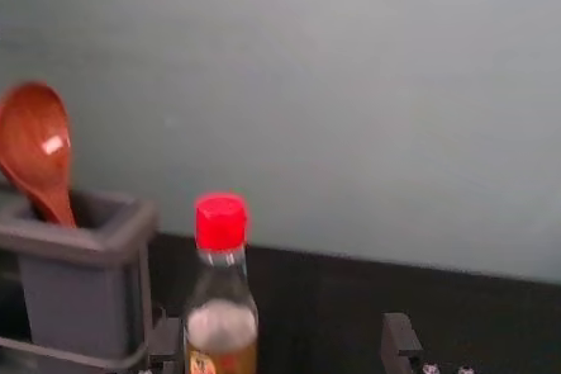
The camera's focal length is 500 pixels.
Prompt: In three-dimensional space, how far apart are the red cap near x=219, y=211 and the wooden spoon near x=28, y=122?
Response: Approximately 13.0 centimeters.

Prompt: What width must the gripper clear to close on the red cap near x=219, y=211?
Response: I'd estimate 2.9 centimeters.

